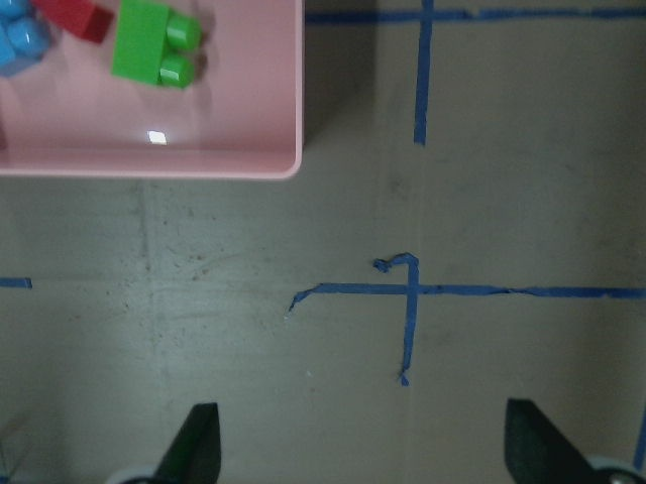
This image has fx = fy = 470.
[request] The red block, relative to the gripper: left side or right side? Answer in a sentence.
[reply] Horizontally, the red block is offset from the gripper to the left.
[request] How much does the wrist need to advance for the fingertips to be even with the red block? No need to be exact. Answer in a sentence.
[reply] For the fingertips to be even with the red block, the arm must advance 9 inches.
